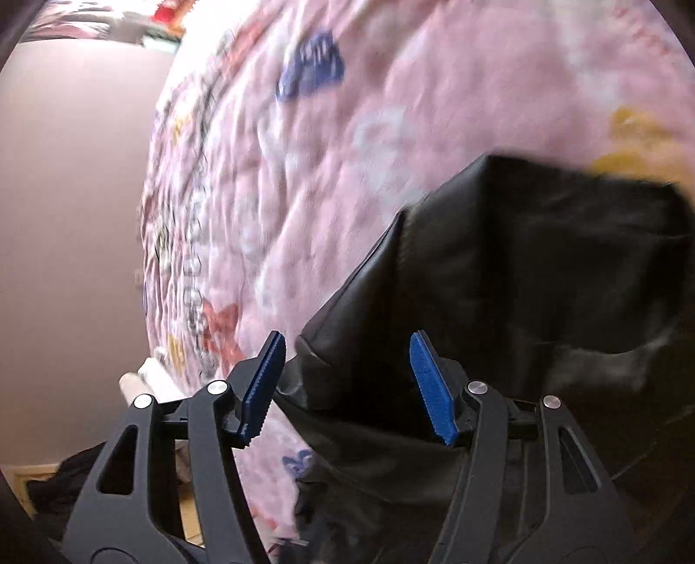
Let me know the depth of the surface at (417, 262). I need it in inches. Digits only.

7.6

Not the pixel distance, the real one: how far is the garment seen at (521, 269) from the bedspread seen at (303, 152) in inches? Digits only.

9.9

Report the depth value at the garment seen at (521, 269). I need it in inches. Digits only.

6.2

